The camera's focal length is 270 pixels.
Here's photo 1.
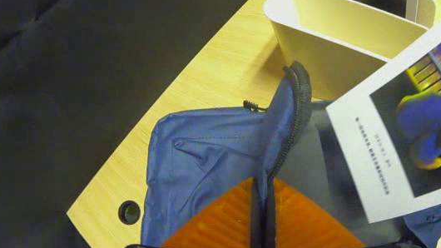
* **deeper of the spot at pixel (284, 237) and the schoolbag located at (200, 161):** schoolbag located at (200, 161)
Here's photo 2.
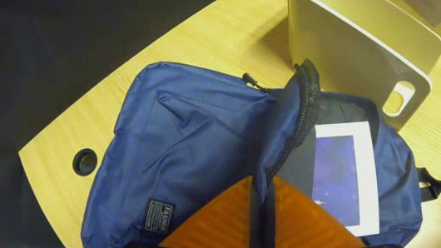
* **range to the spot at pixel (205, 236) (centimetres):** 9.7
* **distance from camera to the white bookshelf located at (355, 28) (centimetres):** 25.9
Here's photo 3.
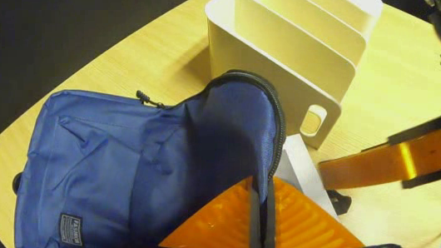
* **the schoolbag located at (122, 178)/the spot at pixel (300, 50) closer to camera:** schoolbag located at (122, 178)
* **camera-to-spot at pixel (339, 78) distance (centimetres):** 38.9
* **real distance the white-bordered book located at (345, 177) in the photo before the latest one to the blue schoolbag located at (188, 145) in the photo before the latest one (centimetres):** 19.0
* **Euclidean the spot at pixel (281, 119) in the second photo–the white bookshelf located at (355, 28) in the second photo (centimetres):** 19.5
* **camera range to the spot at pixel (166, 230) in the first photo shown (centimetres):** 32.0
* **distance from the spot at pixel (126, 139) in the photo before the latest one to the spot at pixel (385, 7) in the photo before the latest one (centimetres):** 39.7
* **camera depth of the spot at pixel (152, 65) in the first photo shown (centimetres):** 51.1
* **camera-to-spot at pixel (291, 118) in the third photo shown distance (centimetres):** 40.4
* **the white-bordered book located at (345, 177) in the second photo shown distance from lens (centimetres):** 28.8
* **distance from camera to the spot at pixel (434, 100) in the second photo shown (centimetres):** 35.6
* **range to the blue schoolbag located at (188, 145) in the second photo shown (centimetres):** 31.7
